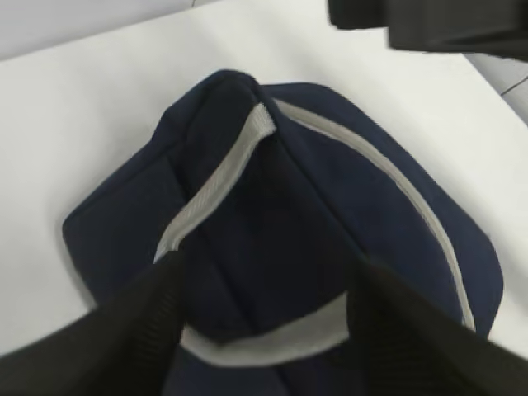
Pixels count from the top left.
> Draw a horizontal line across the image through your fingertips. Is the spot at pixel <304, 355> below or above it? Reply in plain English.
In the image, the spot at pixel <304, 355> is below the fingertips.
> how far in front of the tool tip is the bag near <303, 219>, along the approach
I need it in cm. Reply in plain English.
10 cm ahead.
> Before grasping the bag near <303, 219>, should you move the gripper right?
Yep
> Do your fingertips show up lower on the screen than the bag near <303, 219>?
Yep.
